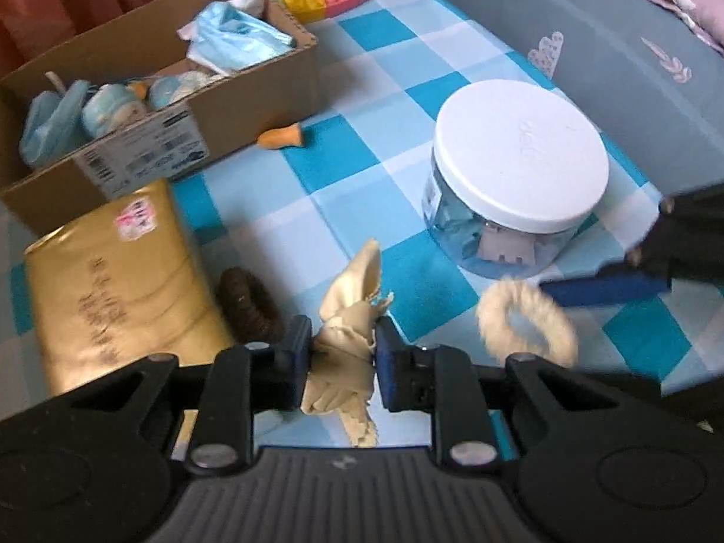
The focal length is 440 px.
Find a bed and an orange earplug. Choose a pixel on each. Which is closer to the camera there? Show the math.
Bed: at (644, 3), depth ~ 63.6 cm
Orange earplug: at (281, 137), depth ~ 29.4 cm
Compare the depths: 29.4 < 63.6
Closer: orange earplug
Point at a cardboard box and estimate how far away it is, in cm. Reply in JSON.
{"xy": [159, 121], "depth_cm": 23.9}
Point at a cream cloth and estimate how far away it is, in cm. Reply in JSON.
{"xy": [349, 332], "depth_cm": 14.6}
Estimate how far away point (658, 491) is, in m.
0.041
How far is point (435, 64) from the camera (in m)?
0.353
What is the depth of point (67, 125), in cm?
25.6
